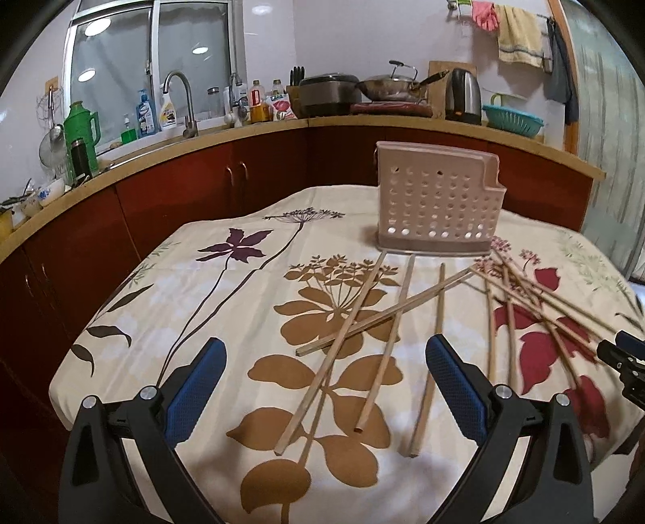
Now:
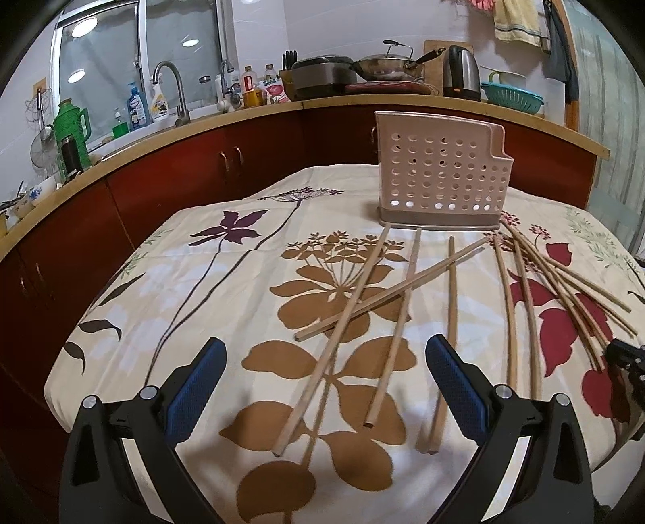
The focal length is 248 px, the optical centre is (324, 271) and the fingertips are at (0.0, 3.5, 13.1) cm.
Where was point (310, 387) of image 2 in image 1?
[308, 396]
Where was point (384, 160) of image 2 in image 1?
[383, 190]
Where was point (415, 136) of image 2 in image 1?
[412, 169]
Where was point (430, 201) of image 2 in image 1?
[424, 229]
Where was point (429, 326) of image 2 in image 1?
[416, 346]
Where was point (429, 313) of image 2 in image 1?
[417, 334]
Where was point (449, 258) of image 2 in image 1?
[439, 284]
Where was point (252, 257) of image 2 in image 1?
[257, 276]
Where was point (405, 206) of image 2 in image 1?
[401, 233]
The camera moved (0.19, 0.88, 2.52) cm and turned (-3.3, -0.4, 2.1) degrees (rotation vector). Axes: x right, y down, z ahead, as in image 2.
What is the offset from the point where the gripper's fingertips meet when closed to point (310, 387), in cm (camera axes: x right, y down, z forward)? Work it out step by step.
Match in image 1: (308, 396)
Lens distortion: small
Without the rotation = (308, 396) rotated by (3.3, 0.4, -2.1) degrees = (314, 379)
Parallax in y = 379 - 387 = -8 px, too small to triangulate
Depth ≈ 15.7 cm
Right of the camera ≈ -1.0 cm
Down from the camera ≈ 8.0 cm
From the fingertips = (right, down, depth) - fingertips = (-1.0, 8.0, 15.7) - (0.0, 3.5, 13.1) = (-1.0, 4.5, 2.6) cm
Between the fingers? no
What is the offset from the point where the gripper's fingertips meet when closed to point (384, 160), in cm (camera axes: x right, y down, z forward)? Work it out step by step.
Match in image 1: (383, 190)
Lens distortion: too large to triangulate
Depth ≈ 26.2 cm
Right of the camera ≈ 7.0 cm
Down from the camera ≈ -12.9 cm
From the fingertips = (right, down, depth) - fingertips = (7.0, -12.9, 26.2) - (0.0, 3.5, 13.1) = (7.0, -16.4, 13.1) cm
Between the fingers? no
